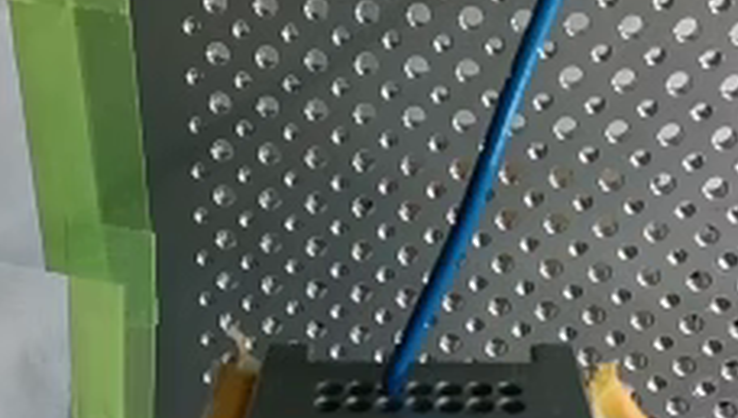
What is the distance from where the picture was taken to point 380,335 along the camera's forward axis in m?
0.427

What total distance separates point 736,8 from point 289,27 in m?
0.168

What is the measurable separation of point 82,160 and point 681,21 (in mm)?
249

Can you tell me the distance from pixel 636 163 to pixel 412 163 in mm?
89

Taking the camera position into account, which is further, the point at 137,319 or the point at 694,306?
the point at 137,319

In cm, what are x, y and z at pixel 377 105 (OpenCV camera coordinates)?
(0.3, -4.1, 39.1)

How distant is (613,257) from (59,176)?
0.237 m

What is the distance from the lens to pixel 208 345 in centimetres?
44.3

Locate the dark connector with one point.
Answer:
[422, 416]

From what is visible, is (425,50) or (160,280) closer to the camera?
(425,50)

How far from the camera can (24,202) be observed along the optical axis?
433mm

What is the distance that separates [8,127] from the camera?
0.422m

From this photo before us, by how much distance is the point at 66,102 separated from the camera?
412 millimetres

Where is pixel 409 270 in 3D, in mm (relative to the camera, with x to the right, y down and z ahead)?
(17, 26, 414)

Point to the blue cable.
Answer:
(493,150)

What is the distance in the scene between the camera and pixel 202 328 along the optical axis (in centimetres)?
44.0

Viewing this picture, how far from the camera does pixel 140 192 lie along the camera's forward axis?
0.422m

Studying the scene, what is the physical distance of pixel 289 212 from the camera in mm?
414

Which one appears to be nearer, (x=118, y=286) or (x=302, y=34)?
(x=302, y=34)
